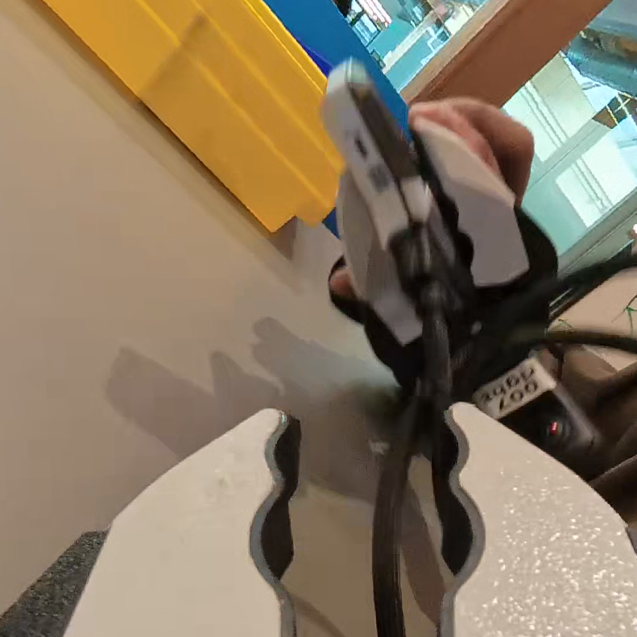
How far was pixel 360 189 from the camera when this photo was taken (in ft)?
0.771

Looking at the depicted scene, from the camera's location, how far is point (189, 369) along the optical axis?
299 millimetres

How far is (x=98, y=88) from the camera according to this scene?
48.7cm

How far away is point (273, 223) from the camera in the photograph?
567mm

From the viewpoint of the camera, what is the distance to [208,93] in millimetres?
529

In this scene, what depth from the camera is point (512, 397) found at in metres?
0.326

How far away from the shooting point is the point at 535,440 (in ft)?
0.988

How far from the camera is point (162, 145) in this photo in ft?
1.677

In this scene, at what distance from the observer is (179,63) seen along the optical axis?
522 millimetres
